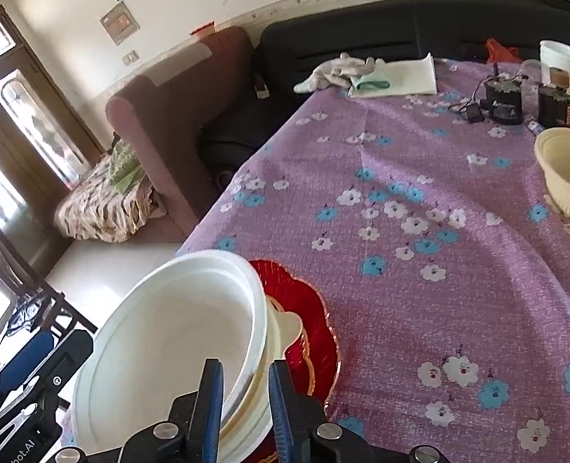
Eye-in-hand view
The spot at (324, 326) has a depth from the camera of 20.1cm.
From the spot at (25, 421) to the spot at (343, 62) it is 73.4cm.
Along the optical axis, the spot at (38, 126) is offset behind the spot at (25, 421) by 224.4cm.
The segment joining the spot at (38, 126) and the spot at (142, 147) has a length of 213.5cm.
The z-distance from the camera to the spot at (343, 62) is 61.8cm.
Judging by eye, the spot at (110, 110) is 115.9cm from the camera.
Looking at the spot at (302, 442) and the spot at (142, 147), what sits nearer the lens is the spot at (302, 442).
The distance of the spot at (302, 442) from the spot at (110, 110) is about 143.5cm.
